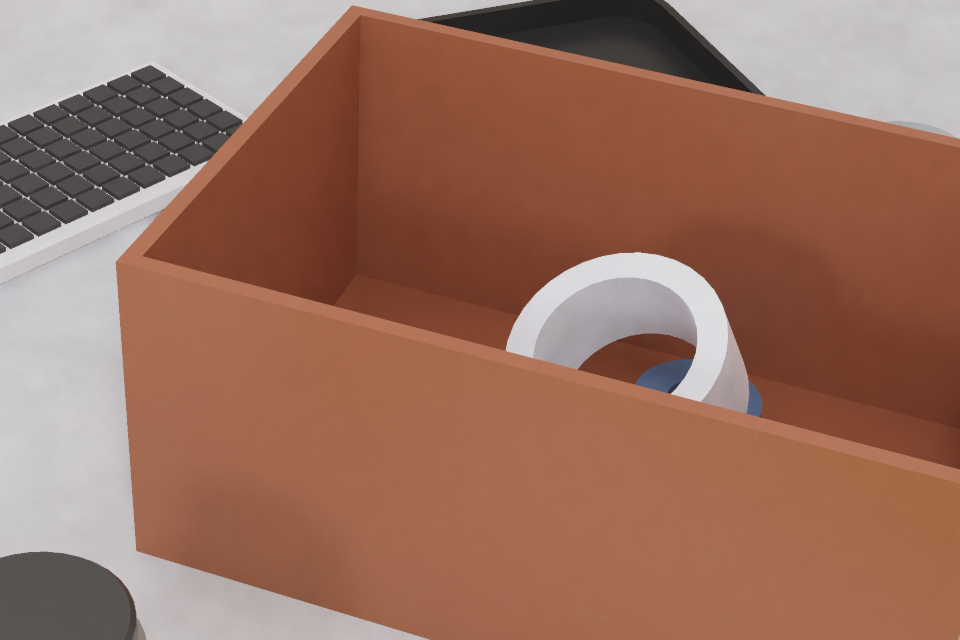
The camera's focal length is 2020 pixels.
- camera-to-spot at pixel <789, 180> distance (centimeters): 102.7
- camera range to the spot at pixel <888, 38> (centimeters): 143.0
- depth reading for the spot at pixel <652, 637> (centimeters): 88.5
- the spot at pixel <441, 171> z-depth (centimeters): 110.0
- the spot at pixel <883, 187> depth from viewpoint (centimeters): 101.1
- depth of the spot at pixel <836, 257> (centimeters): 104.3
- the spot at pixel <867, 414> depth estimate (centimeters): 108.1
